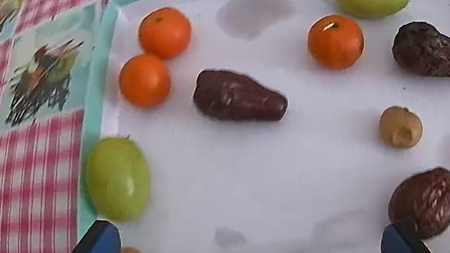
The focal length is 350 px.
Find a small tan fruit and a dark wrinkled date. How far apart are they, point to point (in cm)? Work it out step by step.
Small tan fruit: at (400, 127), depth ≈ 16.3 cm
Dark wrinkled date: at (239, 96), depth ≈ 18.1 cm
Difference in the image plane ≈ 8.3 cm
Depth difference = 18.1 - 16.3 = 1.8 cm
Distance = sqrt(difference in the image plane^2 + depth difference^2) = sqrt(8.3^2 + 1.8^2) = 8.5 cm
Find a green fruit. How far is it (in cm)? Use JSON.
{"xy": [117, 179], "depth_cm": 16.7}
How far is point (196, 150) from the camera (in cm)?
19.9
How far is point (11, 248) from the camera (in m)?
0.20
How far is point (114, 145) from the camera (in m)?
0.17
